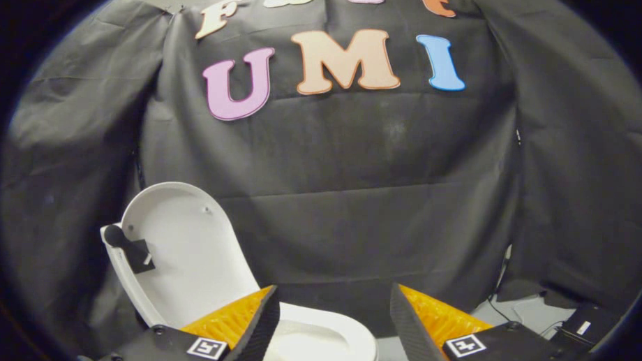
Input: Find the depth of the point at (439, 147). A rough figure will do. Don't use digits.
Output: Seventy-four centimetres.
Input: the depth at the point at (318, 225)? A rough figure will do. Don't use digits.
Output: Seventy-seven centimetres.
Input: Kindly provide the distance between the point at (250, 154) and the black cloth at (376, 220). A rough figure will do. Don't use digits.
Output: Fifty-two centimetres.
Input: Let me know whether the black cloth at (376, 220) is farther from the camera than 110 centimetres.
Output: No.
